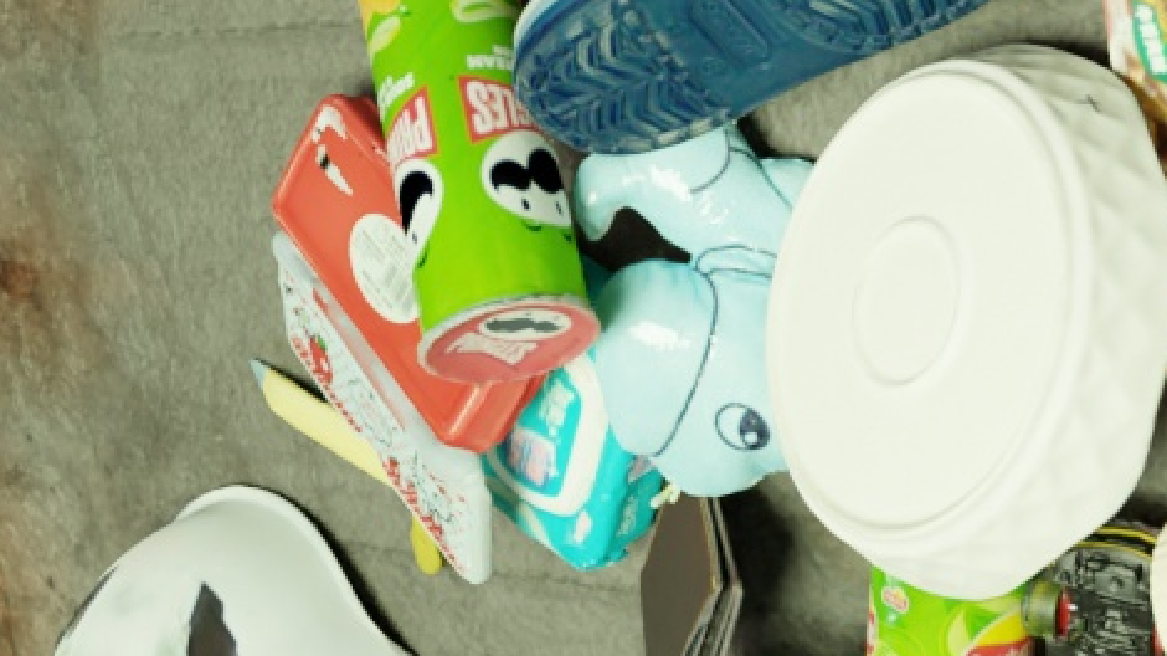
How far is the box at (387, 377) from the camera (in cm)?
103.0
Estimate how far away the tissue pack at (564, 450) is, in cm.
102.3
